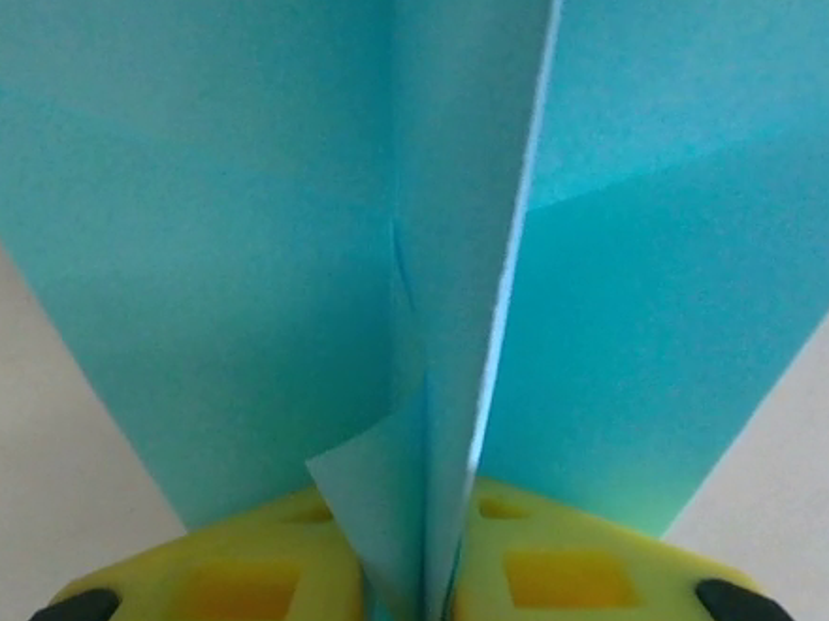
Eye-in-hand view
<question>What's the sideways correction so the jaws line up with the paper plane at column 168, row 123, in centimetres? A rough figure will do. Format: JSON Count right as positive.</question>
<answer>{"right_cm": -3}</answer>
